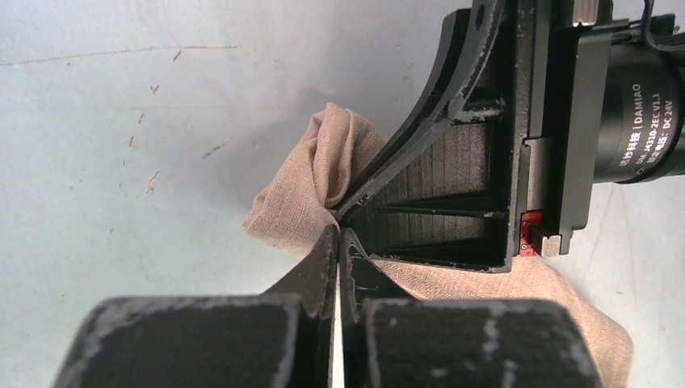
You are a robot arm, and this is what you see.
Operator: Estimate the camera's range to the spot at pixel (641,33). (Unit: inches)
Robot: Depth: 4.8 in.
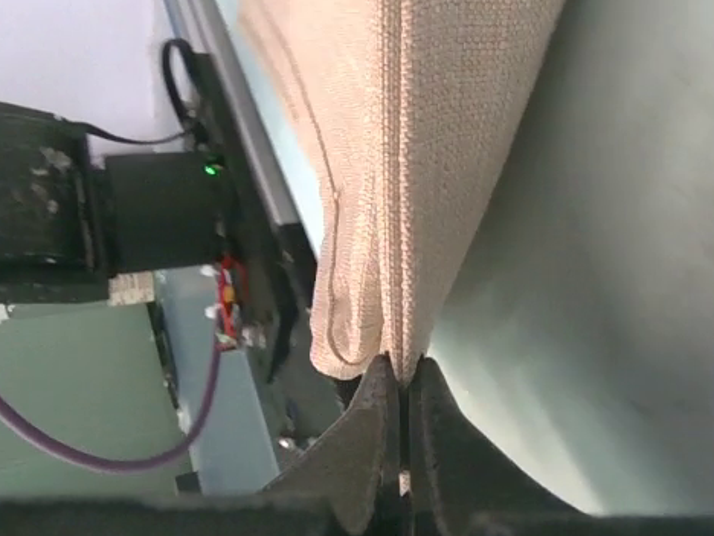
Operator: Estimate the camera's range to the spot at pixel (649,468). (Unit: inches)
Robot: Depth: 4.4 in.
